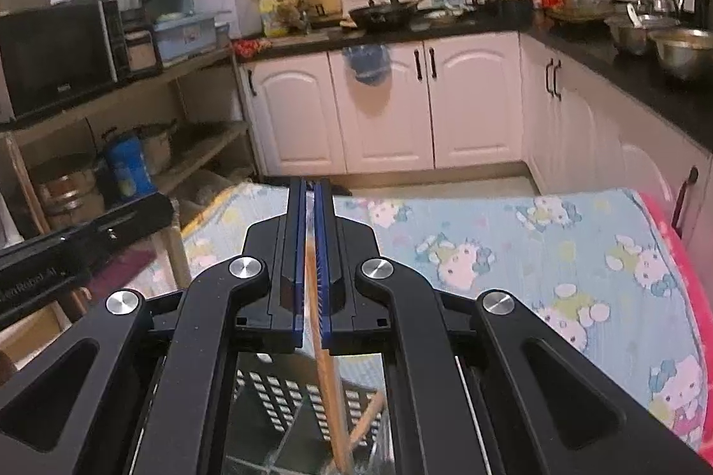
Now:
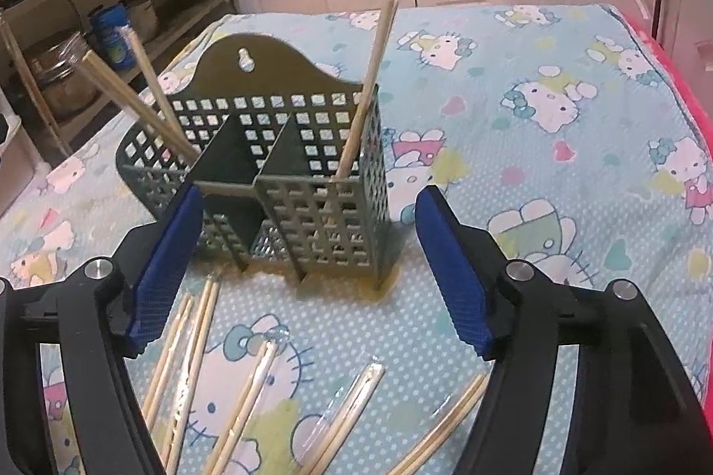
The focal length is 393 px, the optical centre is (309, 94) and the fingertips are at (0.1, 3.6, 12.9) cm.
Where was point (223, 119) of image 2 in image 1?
[241, 385]
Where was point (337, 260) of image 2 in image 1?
out of view
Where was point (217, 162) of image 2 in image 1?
[233, 431]
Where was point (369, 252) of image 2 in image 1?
out of view
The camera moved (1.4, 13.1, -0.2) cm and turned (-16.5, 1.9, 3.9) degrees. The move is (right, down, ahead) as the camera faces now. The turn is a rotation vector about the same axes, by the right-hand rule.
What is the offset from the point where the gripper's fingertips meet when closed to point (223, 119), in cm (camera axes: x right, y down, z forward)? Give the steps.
Same point in image 1: (241, 385)
Lens distortion: too large to triangulate
Depth by eye ≈ 29.8 cm
Right of the camera = (x − centre x) × depth ÷ focal length = (223 − 309) × 29.8 ÷ 393 = -6.5 cm
Down from the camera = (y − centre y) × depth ÷ focal length = (119 − 94) × 29.8 ÷ 393 = 1.9 cm
Offset = (right, down, depth) − fingertips = (-6.5, 1.9, 29.8) − (0.1, 3.6, 12.9) = (-6.6, -1.7, 16.9) cm
Would the fingertips close on that exact spot? no
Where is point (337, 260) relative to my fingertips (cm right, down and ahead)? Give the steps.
Same point in image 1: out of view, so can't triangulate
Depth by eye ≈ 25.1 cm
Right of the camera ≈ 1.9 cm
Down from the camera ≈ 11.4 cm
Offset = (right, down, depth) − fingertips = (1.9, 11.4, 25.1) − (0.1, 3.6, 12.9) = (1.8, 7.8, 12.2) cm
Would the fingertips close on that exact spot? no
